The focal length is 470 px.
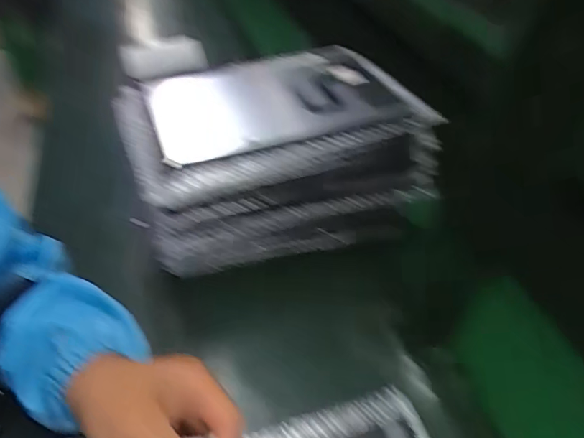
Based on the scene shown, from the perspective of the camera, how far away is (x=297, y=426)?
37.2 centimetres

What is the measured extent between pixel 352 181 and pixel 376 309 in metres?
0.134

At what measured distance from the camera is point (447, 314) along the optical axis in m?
0.456

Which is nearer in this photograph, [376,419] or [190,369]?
[190,369]

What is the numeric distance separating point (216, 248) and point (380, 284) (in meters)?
0.169

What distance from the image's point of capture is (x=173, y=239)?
1.449ft

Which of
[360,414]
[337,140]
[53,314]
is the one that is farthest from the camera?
[337,140]

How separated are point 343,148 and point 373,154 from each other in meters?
0.039

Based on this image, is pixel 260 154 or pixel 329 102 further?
pixel 329 102

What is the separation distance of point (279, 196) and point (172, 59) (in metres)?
0.501

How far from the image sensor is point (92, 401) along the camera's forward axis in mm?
292

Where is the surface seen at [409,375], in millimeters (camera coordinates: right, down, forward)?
(104, 139, 413)

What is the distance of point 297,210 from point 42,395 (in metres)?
0.258

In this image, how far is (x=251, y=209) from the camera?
0.435 metres

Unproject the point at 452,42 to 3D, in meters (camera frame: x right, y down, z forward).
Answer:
(0.372, -0.409, 1.077)

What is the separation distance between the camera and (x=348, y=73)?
50.9 cm

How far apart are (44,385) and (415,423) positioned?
28.0 cm

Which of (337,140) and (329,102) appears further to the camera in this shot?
(329,102)

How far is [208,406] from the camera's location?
0.283 meters

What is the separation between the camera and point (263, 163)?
0.409m

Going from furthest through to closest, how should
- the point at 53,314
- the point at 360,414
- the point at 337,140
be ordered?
the point at 337,140, the point at 360,414, the point at 53,314

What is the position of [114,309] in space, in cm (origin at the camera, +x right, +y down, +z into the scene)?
(-14.5, 7.4, 38.0)

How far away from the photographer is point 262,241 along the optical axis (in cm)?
47.4
